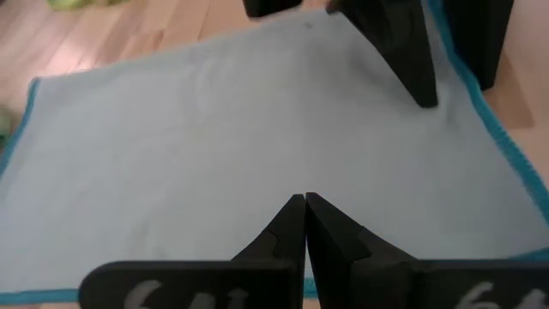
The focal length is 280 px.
Tell me how far into the scene the point at (401, 92) sits, measured from the camera. Give it in inches.
6.5 inches.

Between the point at (214, 134) and the point at (434, 145), what's closest to the camera?
The point at (434, 145).

How far is the point at (214, 134) to the point at (401, 92), in inches?
4.8 inches.

